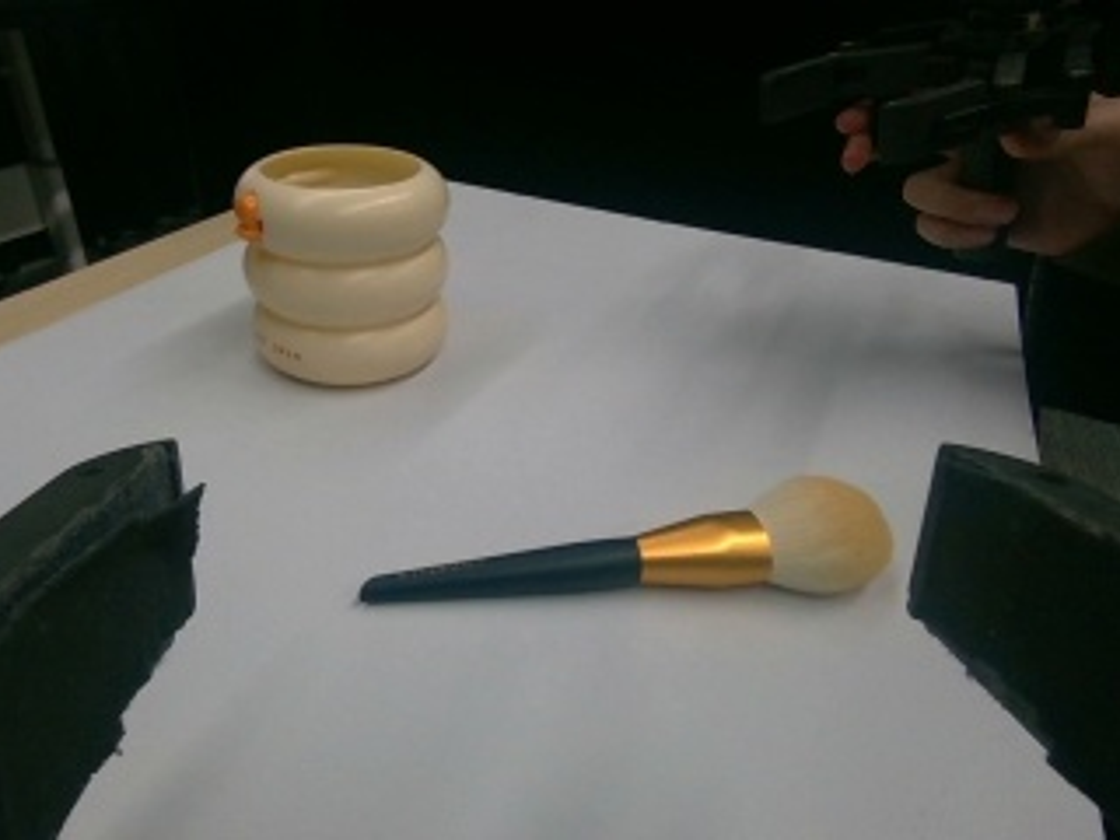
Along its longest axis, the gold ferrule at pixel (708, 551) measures 1.8 inches.
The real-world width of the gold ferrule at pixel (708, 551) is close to 1.0 inches.
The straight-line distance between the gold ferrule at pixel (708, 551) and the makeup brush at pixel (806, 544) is 1.3 inches.
